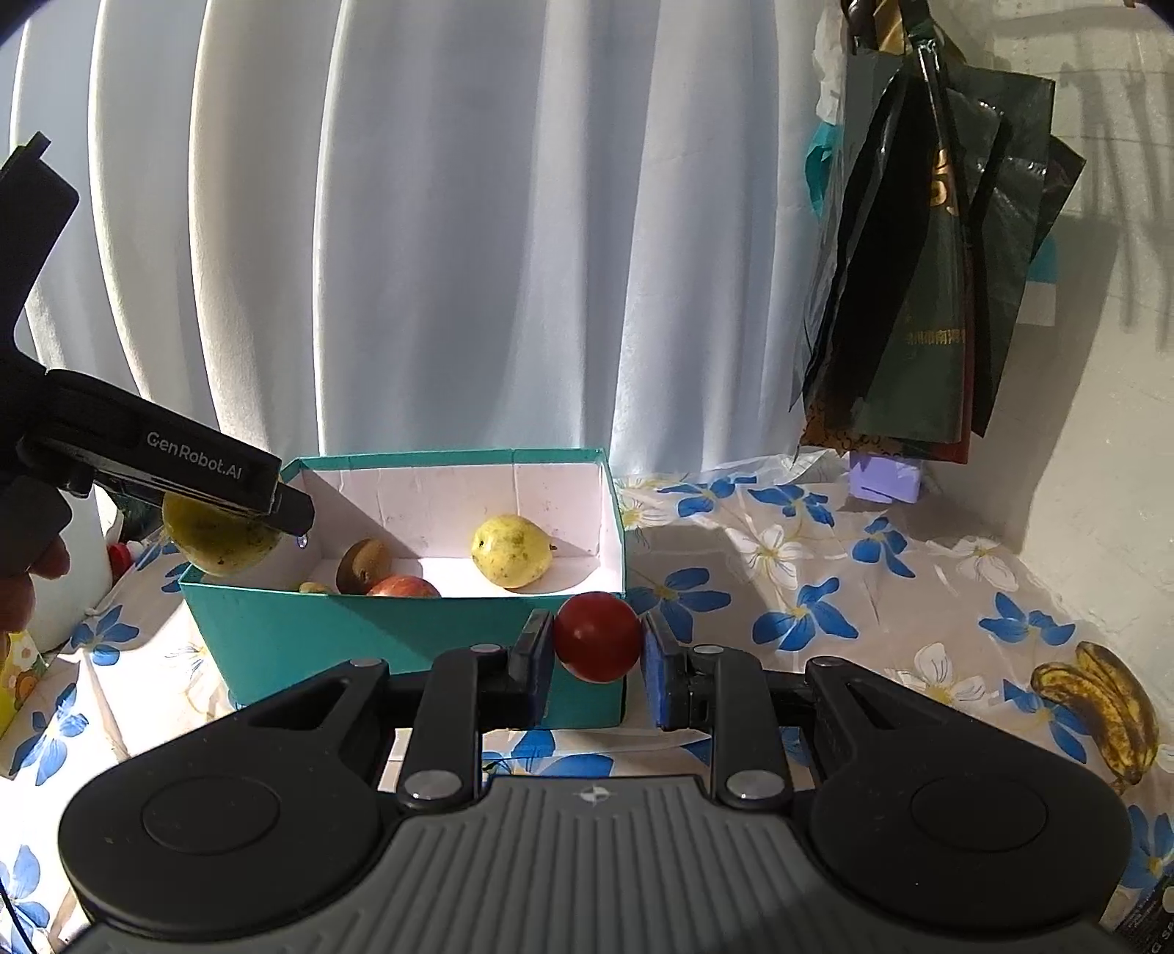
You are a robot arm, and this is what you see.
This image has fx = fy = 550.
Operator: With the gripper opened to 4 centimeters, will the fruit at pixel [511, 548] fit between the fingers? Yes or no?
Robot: No
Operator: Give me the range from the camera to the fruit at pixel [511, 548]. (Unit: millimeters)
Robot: 439 millimeters
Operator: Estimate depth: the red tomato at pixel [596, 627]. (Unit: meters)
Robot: 0.125 meters
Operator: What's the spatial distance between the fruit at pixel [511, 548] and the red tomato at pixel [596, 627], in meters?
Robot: 0.321 meters
